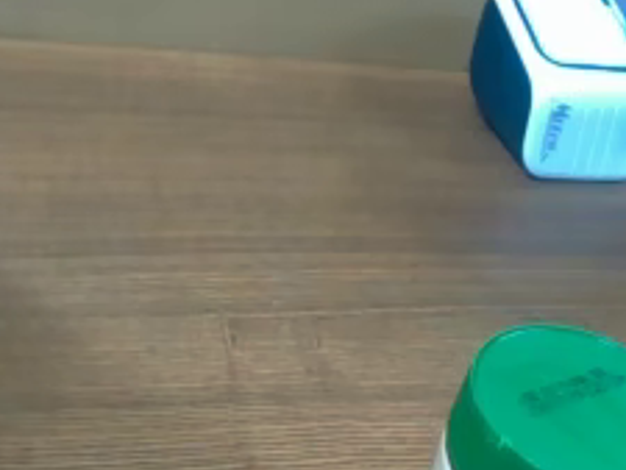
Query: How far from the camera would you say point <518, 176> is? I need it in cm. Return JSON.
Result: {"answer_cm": 53.3}
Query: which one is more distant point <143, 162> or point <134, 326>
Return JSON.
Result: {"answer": "point <143, 162>"}
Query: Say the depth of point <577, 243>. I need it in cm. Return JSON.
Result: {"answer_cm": 48.2}
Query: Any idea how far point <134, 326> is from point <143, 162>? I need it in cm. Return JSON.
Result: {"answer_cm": 13.5}
